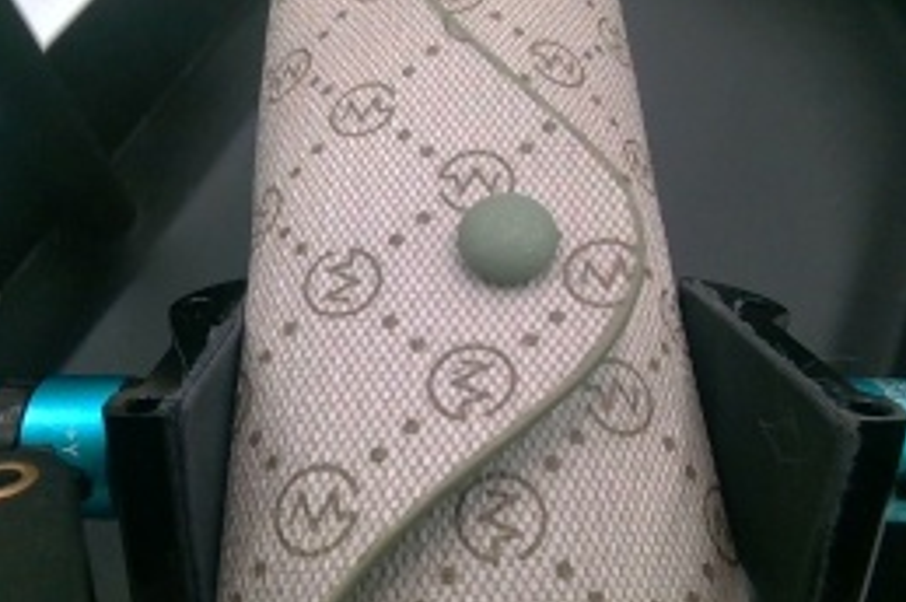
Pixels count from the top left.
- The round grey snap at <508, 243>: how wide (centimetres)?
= 1.0
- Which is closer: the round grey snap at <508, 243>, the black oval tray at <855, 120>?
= round grey snap
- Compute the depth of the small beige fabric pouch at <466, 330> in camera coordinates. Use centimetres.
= 7.7
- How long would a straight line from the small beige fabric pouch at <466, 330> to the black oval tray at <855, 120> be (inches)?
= 4.7
